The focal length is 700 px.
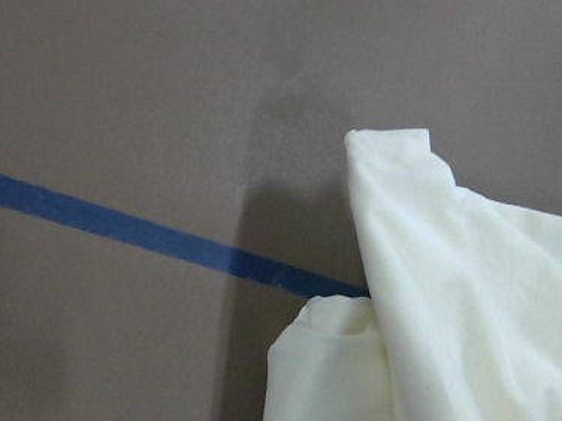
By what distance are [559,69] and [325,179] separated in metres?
0.17

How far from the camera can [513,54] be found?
1.181 feet

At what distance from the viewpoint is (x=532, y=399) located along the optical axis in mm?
265

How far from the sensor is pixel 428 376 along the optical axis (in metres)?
0.22

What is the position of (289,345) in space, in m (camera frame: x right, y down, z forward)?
(0.003, 0.046, 0.237)

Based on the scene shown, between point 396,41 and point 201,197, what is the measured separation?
0.13 m

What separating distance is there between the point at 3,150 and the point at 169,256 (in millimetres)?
64

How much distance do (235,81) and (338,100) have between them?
4.8 centimetres

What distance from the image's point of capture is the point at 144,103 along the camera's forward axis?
24.3cm

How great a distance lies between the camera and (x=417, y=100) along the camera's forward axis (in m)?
0.32

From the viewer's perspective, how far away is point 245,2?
0.28 metres

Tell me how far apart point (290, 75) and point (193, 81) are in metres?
0.04

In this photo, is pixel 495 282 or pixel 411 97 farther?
pixel 411 97

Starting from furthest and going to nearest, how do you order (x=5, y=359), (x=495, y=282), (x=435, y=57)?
(x=435, y=57)
(x=495, y=282)
(x=5, y=359)

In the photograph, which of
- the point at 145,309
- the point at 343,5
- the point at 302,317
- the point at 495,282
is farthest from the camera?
the point at 343,5

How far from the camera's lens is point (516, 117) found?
351 millimetres

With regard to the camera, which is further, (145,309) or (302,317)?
(302,317)

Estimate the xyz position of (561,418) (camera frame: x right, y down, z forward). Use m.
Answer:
(0.105, 0.078, 0.271)

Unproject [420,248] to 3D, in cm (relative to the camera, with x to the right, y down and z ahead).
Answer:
(4.7, 1.3, 24.0)

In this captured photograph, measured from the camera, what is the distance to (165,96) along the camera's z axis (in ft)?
0.81

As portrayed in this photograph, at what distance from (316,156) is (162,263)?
0.267 feet

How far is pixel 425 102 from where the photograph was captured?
0.32m
